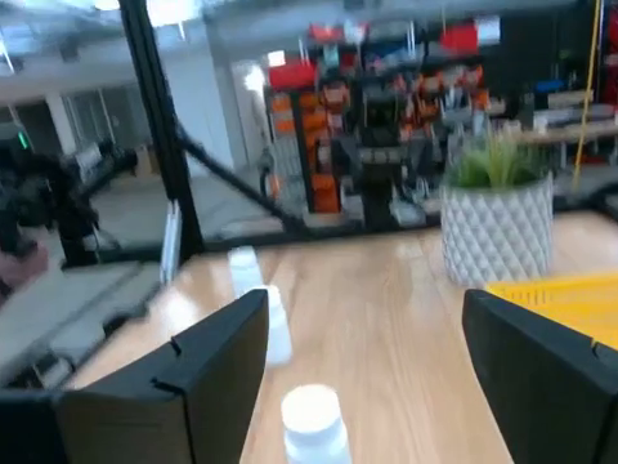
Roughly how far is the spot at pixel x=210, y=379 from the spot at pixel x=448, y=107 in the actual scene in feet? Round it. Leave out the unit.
7
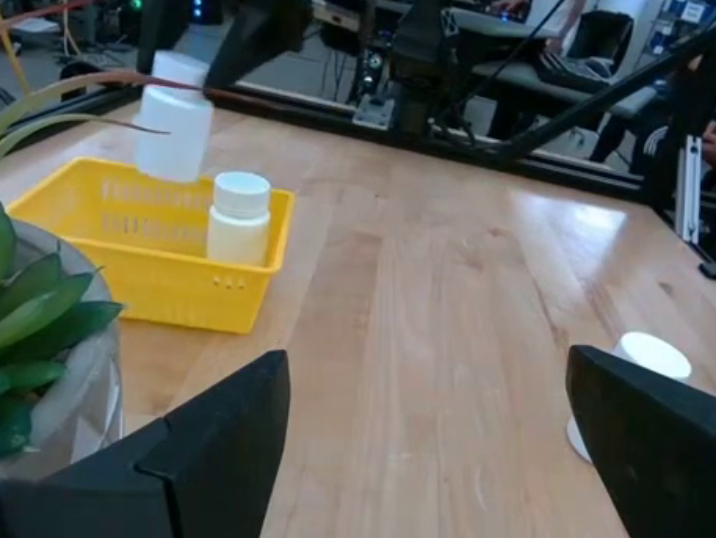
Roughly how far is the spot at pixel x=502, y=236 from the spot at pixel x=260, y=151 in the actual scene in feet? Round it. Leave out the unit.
1
